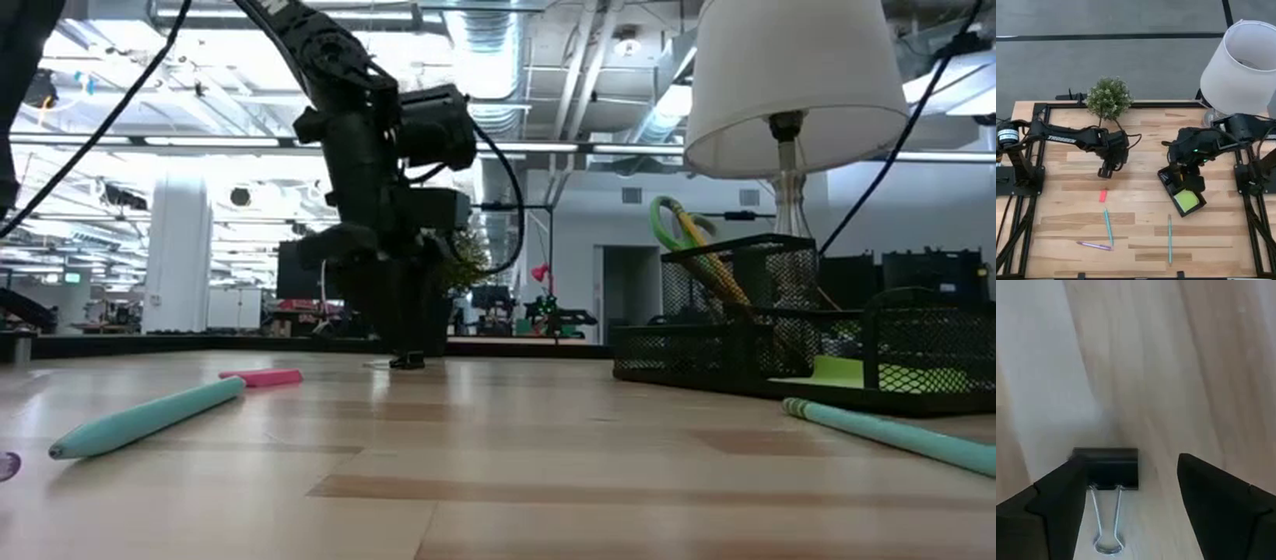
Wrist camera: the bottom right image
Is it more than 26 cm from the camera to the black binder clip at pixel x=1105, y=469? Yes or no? No
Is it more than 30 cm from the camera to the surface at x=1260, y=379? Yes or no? No
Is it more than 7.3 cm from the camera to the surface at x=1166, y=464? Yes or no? Yes
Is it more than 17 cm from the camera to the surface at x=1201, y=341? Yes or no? No
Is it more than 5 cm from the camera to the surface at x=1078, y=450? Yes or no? Yes
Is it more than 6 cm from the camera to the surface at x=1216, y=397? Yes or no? Yes
